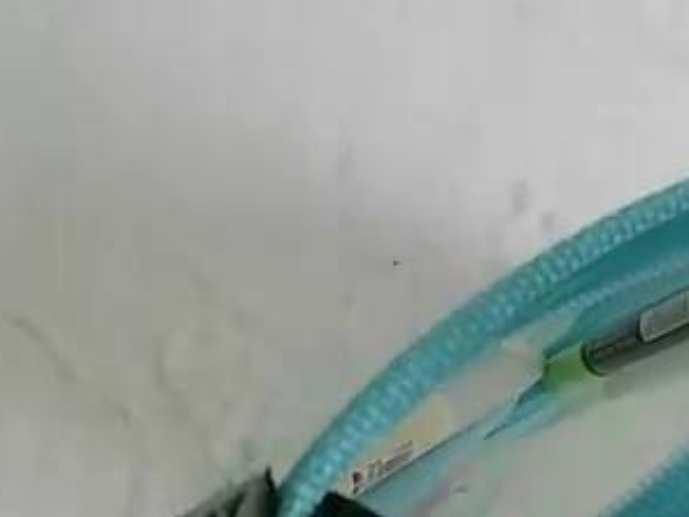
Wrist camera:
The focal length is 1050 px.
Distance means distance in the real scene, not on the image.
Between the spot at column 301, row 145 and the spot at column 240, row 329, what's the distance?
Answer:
The distance is about 6.3 cm.
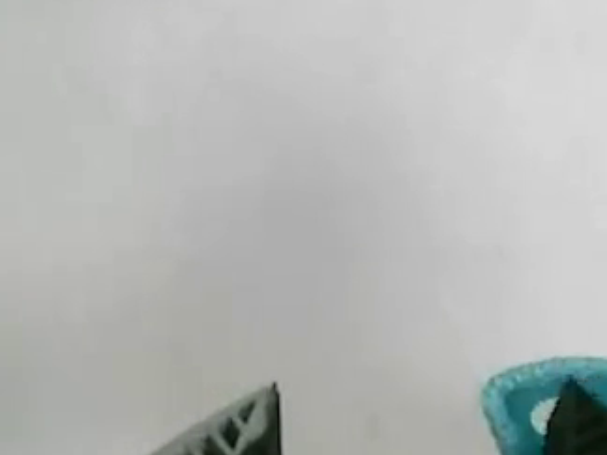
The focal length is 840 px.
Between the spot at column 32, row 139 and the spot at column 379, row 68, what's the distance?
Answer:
The distance is about 16.0 cm.
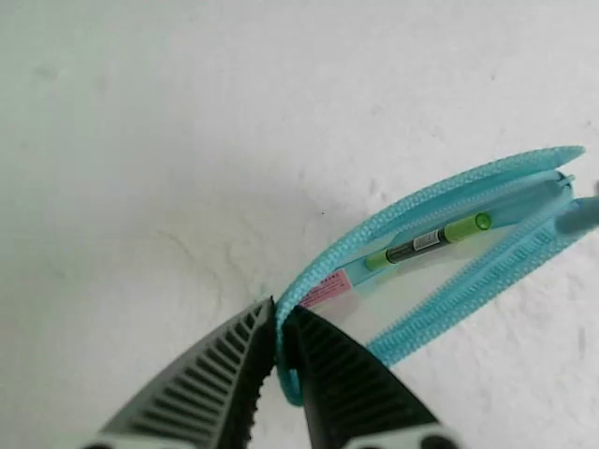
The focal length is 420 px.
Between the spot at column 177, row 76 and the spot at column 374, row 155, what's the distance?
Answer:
The distance is about 18.2 cm.
